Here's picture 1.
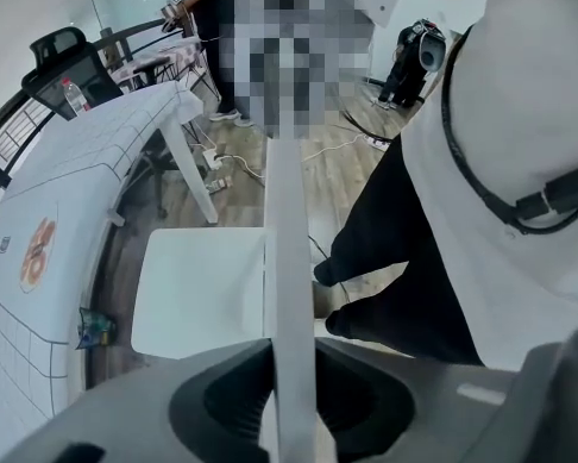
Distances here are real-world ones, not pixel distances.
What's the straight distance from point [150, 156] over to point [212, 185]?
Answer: A string stretched from point [150, 156] to point [212, 185] would measure 53.3 cm.
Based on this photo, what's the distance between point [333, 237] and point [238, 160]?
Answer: The segment joining point [333, 237] and point [238, 160] has a length of 90.8 cm.
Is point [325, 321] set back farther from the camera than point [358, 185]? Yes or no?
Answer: No.
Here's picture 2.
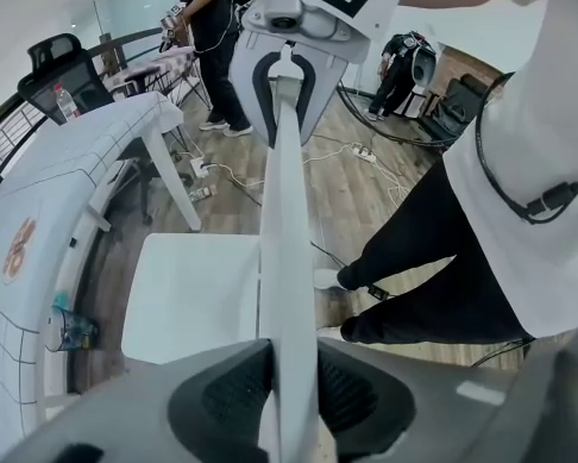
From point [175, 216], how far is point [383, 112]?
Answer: Point [175, 216] and point [383, 112] are 308.7 cm apart.
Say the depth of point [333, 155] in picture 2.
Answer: Relative to the camera, point [333, 155] in picture 2 sits at a depth of 160.6 cm.
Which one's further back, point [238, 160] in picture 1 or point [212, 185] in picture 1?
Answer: Measured from the camera, the farther of point [238, 160] in picture 1 and point [212, 185] in picture 1 is point [238, 160] in picture 1.
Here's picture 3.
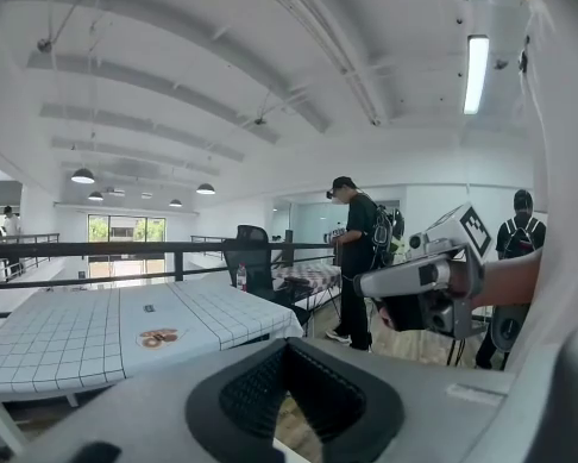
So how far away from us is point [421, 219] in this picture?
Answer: Point [421, 219] sits 265.0 cm from the camera.
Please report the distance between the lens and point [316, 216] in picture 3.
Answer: Measured from the camera, point [316, 216] in picture 3 is 454.4 cm away.
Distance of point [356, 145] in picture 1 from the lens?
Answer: The z-distance from the camera to point [356, 145] in picture 1 is 155.4 cm.
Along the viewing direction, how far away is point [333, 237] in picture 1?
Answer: The z-distance from the camera to point [333, 237] in picture 1 is 108.3 cm.
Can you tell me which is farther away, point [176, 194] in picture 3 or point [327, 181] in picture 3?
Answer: When point [176, 194] in picture 3 and point [327, 181] in picture 3 are compared by camera distance, the farther is point [176, 194] in picture 3.
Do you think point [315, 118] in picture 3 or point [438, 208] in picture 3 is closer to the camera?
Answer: For point [315, 118] in picture 3 versus point [438, 208] in picture 3, closer to the camera is point [438, 208] in picture 3.
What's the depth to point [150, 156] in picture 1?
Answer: Seen from the camera, point [150, 156] in picture 1 lies at a depth of 105.3 cm.
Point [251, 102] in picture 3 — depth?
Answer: Along the camera's viewing axis, point [251, 102] in picture 3 is 317.2 cm out.
